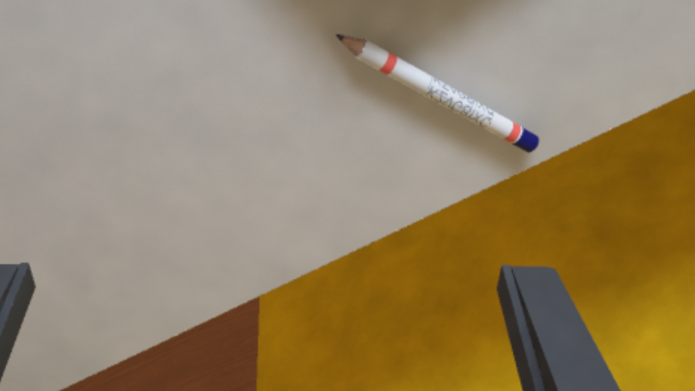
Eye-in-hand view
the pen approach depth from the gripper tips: 0.203 meters
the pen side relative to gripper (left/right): right
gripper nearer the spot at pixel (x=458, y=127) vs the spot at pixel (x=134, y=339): the spot at pixel (x=458, y=127)
